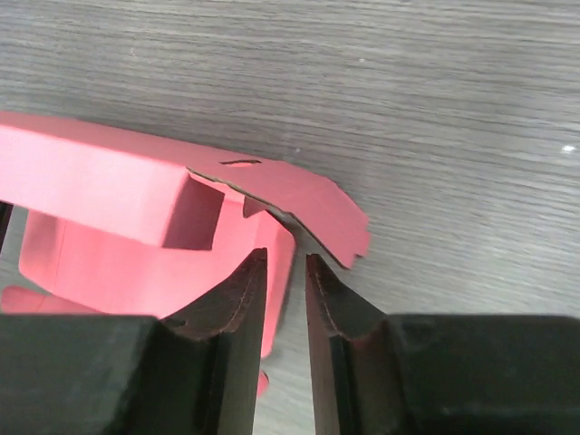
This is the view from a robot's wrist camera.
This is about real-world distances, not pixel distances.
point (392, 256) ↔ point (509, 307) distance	5.5 cm
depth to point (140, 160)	10.3 cm
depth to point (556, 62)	13.9 cm
